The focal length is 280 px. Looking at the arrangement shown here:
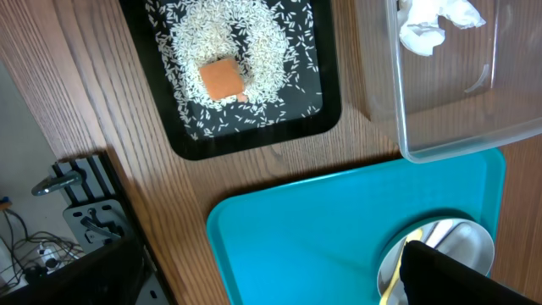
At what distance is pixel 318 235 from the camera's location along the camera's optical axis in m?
0.398

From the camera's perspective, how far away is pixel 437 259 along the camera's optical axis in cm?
7.7

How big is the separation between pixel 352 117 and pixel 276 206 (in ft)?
0.502

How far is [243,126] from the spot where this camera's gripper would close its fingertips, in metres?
0.244

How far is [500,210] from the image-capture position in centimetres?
41.6

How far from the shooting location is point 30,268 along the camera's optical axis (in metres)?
1.293

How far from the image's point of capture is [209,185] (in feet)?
1.162

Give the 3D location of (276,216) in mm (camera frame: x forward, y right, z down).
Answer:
(379, 6, 87)

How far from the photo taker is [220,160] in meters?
0.344

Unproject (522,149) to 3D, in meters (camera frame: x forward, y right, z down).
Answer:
(0.382, 0.351, -0.005)

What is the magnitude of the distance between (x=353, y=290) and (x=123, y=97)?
0.435m

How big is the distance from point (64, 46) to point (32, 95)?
2.65 inches

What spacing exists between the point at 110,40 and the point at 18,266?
62.35 inches

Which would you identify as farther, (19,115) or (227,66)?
(19,115)

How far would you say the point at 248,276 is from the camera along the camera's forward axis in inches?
16.19

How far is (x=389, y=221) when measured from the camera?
1.317ft

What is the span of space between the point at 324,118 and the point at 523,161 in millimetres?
308

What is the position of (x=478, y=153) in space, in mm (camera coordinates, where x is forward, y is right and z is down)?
(374, 283, 1)

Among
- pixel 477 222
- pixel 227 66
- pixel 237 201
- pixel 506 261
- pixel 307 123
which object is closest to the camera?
pixel 227 66

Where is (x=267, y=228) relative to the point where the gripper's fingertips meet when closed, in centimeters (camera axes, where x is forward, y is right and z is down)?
(28.9, -0.6, 7.1)

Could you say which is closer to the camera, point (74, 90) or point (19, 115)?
point (74, 90)

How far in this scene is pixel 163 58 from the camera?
0.953 ft

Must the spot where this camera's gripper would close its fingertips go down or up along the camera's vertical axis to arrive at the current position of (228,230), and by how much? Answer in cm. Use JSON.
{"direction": "down", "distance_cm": 7.3}

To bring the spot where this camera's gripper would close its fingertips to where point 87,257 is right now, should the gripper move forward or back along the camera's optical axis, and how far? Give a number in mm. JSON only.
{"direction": "back", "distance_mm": 22}

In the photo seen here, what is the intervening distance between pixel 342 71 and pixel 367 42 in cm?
3.9

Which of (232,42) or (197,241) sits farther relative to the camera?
(197,241)

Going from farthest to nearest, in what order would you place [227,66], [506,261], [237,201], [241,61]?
[506,261]
[237,201]
[241,61]
[227,66]
